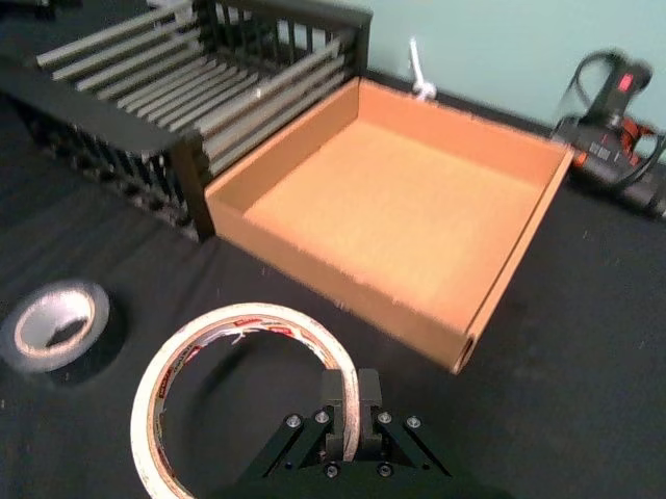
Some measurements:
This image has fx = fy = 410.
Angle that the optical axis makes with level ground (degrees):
48
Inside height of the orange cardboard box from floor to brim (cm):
3.7
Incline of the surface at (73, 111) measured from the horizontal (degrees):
1
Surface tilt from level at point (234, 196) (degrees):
88
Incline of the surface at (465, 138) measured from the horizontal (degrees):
86
